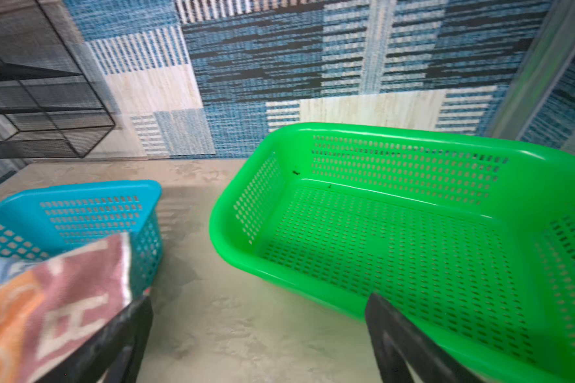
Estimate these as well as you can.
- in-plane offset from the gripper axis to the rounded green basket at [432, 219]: right by 253 mm and down by 96 mm
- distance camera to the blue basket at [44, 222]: 354 mm
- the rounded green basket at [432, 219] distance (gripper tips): 334 mm
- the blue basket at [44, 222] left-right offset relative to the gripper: left by 342 mm
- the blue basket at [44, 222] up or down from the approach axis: down
